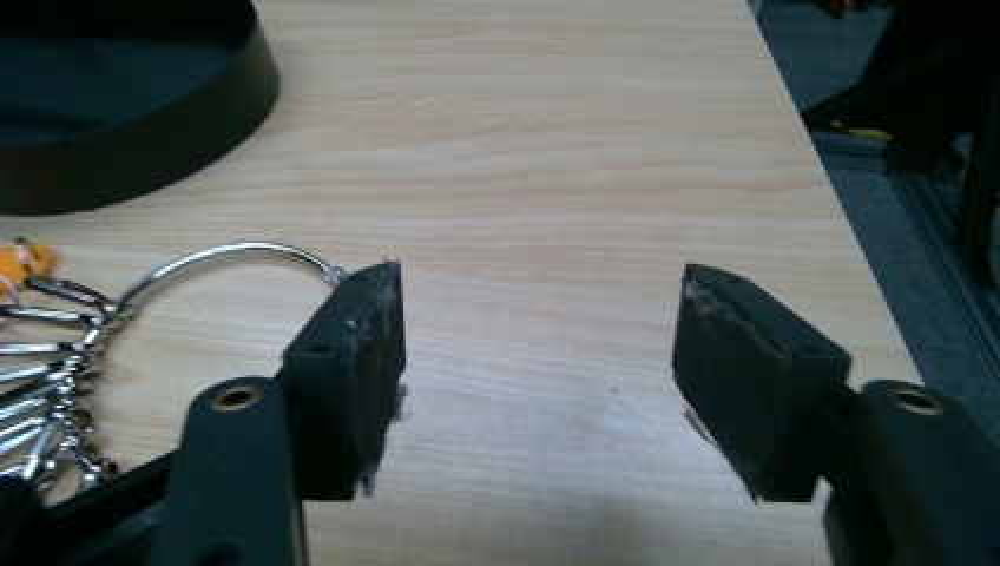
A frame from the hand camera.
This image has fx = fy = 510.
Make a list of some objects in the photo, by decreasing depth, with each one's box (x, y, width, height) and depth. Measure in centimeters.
1. black round tray: [0, 0, 278, 215], 25.0 cm
2. metal key ring: [0, 238, 347, 255], 14.5 cm

